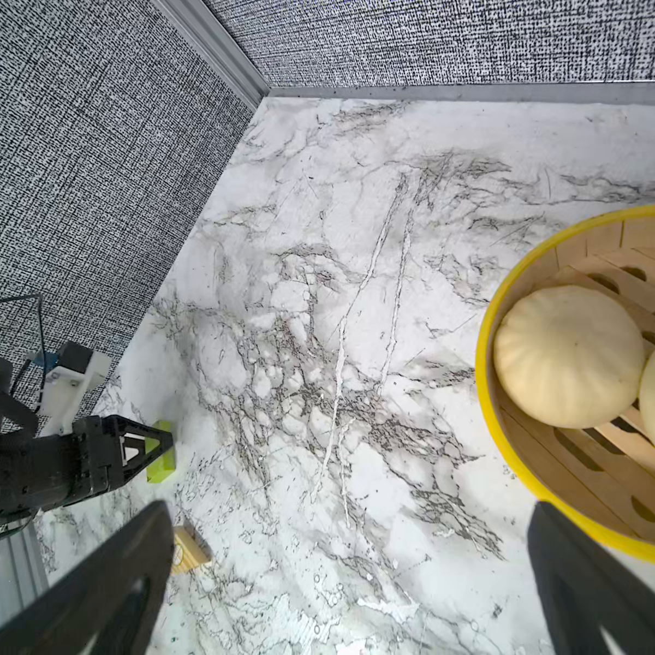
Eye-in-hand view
Question: If the end effector should aim straight at the small tan block at (191, 544), what in-plane move is needed? I need it in cm.
Answer: 15.6 cm left / 26.5 cm down

Question: How far is it, along the gripper's heading, from the fingertips to the yellow steamer basket at (484, 351)? I need it in cm.
Answer: 12.2 cm

Question: For this image, determine the depth of the small tan block at (191, 544). I need it in cm.
Answer: 36.2 cm

Question: How far do the fingertips need to slide left or right to match up with the yellow steamer basket at (484, 351)? I need it in cm.
Answer: 8.1 cm right

